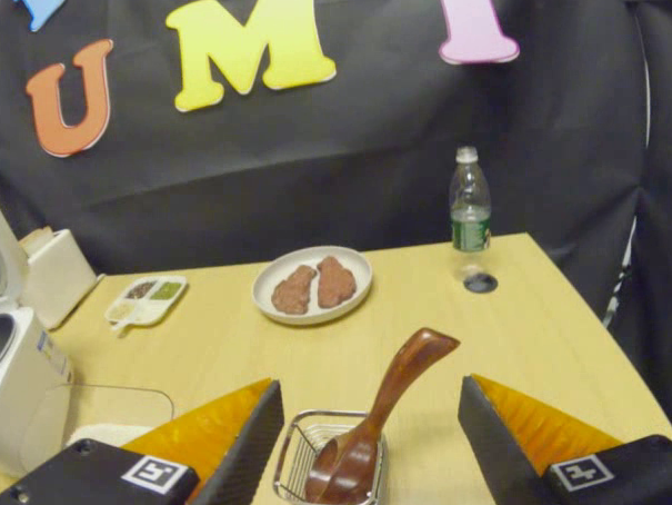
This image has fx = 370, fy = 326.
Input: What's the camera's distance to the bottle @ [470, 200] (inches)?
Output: Depth: 19 inches.
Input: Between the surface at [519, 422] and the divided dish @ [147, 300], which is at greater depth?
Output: My answer is the divided dish @ [147, 300].
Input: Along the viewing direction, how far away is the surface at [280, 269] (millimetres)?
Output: Somewhere near 655 millimetres.
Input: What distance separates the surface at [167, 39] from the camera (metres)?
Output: Somewhere near 0.61 metres.
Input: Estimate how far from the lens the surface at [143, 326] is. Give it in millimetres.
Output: 579 millimetres or so.
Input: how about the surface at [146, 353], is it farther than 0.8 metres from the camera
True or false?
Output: false
